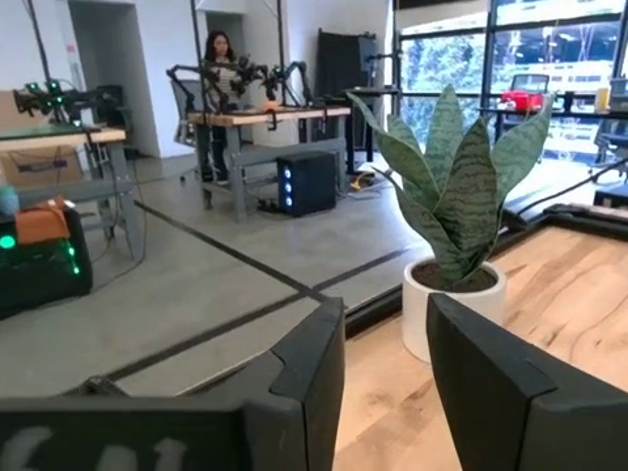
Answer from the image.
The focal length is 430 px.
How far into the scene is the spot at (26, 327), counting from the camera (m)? Looking through the camera, the spot at (26, 327) is about 2.229 m away.
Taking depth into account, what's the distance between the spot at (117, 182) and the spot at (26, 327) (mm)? The spot at (117, 182) and the spot at (26, 327) sit about 956 mm from each other.
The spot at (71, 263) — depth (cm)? The spot at (71, 263) has a depth from the camera of 244.5 cm.
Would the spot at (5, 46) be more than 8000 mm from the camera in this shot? no
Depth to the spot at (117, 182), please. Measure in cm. The spot at (117, 182) sits 270.6 cm from the camera.
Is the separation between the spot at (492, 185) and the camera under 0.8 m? yes
